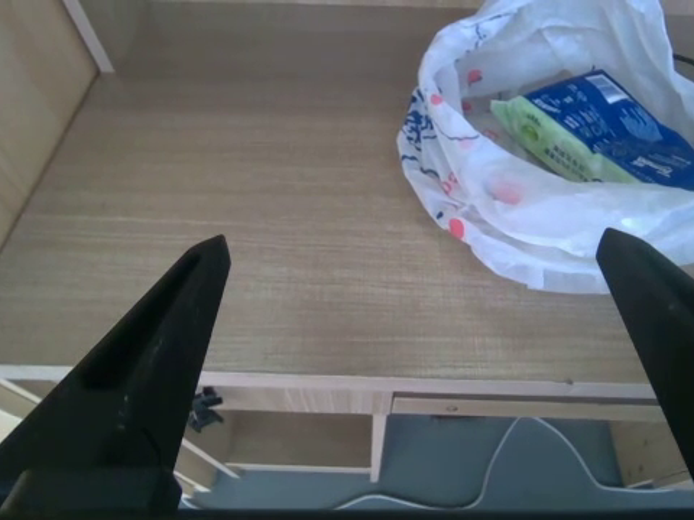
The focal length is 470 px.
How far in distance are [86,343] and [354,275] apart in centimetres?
19.9

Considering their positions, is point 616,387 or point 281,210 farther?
point 281,210

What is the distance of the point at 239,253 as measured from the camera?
38.4 centimetres

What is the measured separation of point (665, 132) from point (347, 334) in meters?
0.328

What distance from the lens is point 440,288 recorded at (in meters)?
0.366

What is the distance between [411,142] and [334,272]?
139mm

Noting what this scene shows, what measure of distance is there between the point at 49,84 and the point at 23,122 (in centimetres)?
5.2

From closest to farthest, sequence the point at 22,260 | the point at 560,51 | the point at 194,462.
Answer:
the point at 22,260
the point at 560,51
the point at 194,462

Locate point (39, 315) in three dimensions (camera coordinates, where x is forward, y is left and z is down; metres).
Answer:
(0.358, 0.225, 0.041)

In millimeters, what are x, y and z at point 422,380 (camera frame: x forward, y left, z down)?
(330, -53, 84)

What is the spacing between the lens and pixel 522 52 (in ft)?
1.560

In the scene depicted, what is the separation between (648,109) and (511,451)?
77.5 cm

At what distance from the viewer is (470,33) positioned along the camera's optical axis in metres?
0.424

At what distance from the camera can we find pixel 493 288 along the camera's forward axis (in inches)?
14.42

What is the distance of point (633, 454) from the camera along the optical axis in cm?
89.4

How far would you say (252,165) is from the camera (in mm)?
437

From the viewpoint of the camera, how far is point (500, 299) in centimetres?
36.1

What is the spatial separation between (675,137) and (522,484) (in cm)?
77.6

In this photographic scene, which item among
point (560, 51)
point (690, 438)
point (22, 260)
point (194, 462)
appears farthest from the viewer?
point (194, 462)

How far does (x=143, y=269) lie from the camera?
0.378 metres

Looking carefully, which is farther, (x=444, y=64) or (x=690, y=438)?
(x=444, y=64)

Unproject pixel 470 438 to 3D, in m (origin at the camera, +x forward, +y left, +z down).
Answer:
(0.993, -0.261, 0.378)

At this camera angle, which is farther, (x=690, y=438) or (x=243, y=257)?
(x=243, y=257)
